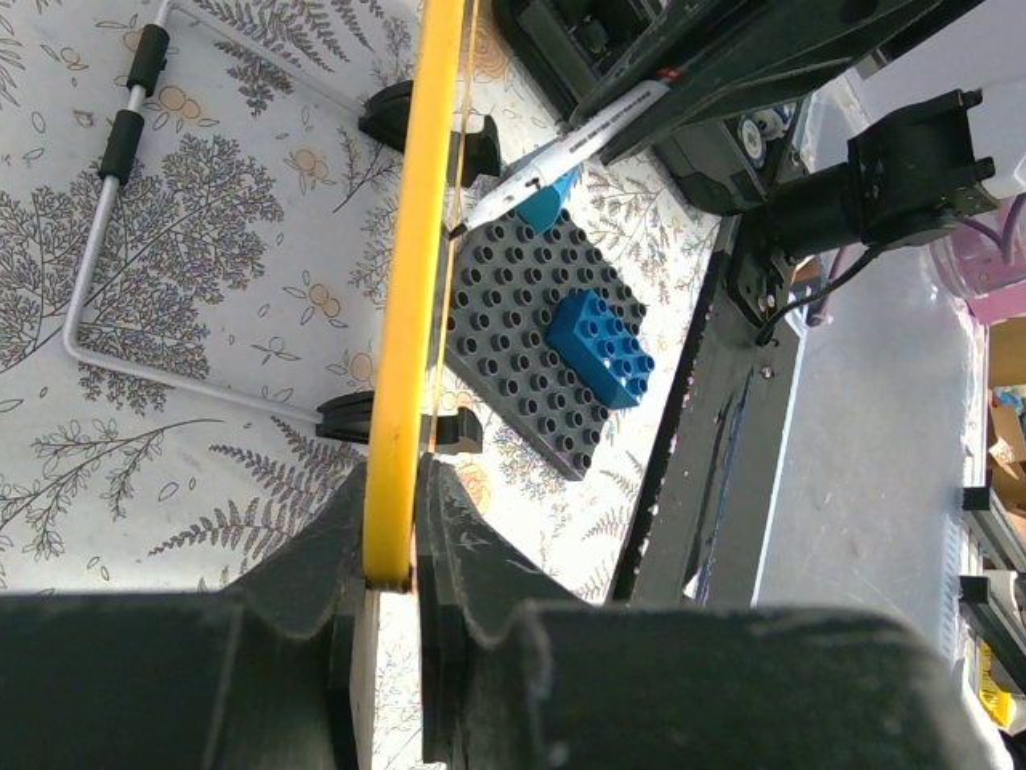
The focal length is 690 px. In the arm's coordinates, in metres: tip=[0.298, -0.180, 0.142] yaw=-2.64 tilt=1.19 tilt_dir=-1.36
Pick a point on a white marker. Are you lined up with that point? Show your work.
White marker: pixel (579, 143)
Spot straight below the gripper: (200, 507)
Offset right in the image ≈ 0.070 m
Offset up in the image ≈ 0.110 m
Image right, in the arm's axes = (cos(yaw), sin(yaw)) = (cos(-2.64), sin(-2.64)) = (-0.877, -0.481)
Image up, in the arm's axes = (-sin(yaw), cos(yaw)) = (0.481, -0.877)
Move = offset right × image right + offset up × image up = 0.070 × (-0.877, -0.481) + 0.110 × (0.481, -0.877) = (-0.008, -0.130) m
Target = tip + move = (0.298, -0.180) + (-0.008, -0.130) = (0.290, -0.310) m
Distance to move = √((-0.008)² + (-0.130)²) = 0.130 m
Lined up (within 0.02 m)? 0.130 ≥ 0.02, so no
